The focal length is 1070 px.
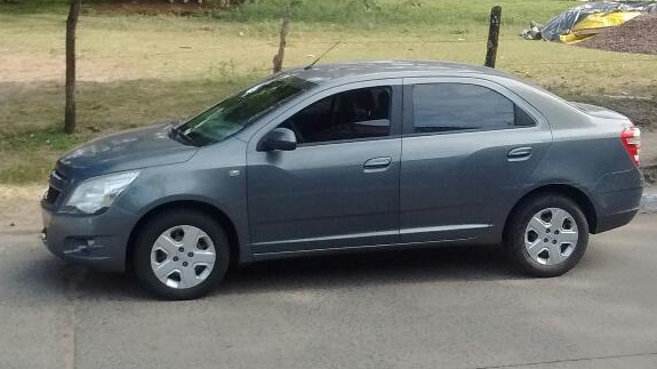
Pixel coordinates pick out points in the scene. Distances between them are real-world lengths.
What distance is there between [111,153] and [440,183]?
7.32 ft

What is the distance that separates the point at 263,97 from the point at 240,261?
126 cm

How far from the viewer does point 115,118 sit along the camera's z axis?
12669mm

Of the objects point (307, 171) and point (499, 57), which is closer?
point (307, 171)

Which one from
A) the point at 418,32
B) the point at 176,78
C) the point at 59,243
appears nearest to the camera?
the point at 59,243

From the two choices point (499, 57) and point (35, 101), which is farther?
point (499, 57)

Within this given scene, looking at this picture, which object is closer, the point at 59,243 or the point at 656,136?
the point at 59,243

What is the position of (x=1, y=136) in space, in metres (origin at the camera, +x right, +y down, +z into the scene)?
(-3.57, -0.53, 11.73)

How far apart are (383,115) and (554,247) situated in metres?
1.54

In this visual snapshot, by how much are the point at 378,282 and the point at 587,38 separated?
17.7 meters

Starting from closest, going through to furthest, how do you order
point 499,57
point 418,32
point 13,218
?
point 13,218 → point 499,57 → point 418,32

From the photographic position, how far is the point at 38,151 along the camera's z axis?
1119 cm

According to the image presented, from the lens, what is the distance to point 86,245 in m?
6.88

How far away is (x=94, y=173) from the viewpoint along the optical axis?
22.8 feet

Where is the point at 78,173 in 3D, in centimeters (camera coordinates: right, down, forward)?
(-164, -8, 705)

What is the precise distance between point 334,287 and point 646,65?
13123 mm

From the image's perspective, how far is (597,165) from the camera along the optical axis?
7.56 m

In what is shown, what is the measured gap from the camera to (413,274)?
7.66 meters

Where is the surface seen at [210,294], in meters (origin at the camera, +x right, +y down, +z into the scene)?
(-0.78, 0.72, 7.11)

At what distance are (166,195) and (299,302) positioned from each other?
1115 mm

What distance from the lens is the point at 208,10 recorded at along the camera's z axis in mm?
29414

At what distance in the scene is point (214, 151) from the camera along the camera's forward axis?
7.02 meters

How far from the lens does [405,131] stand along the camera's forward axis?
7315 millimetres
